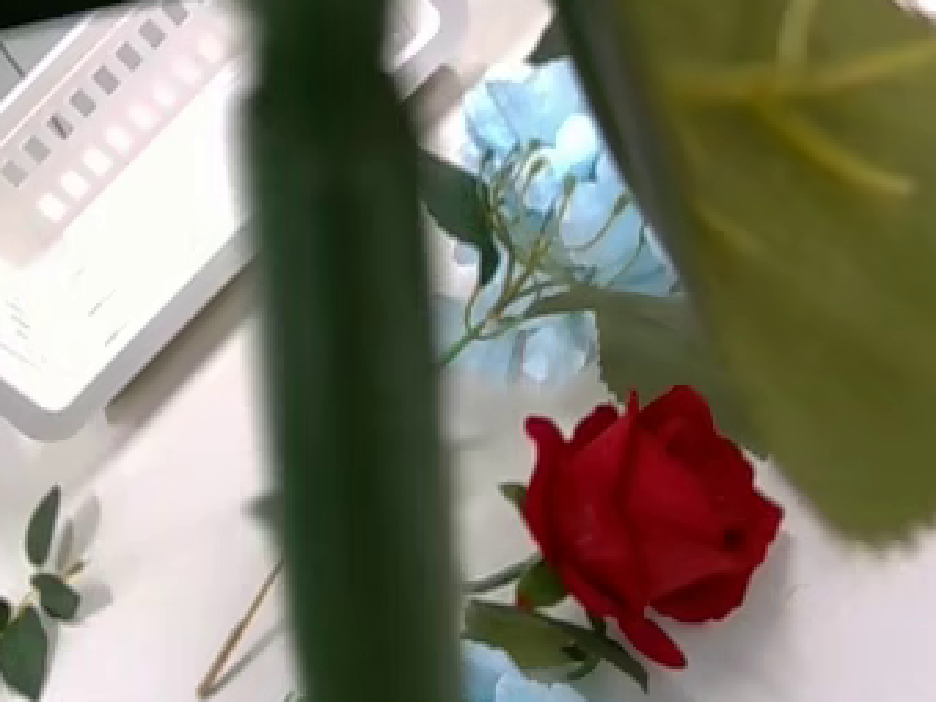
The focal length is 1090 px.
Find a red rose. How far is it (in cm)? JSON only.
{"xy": [664, 510], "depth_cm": 33.5}
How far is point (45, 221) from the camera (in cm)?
85.2
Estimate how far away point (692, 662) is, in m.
0.352
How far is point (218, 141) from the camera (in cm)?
80.0
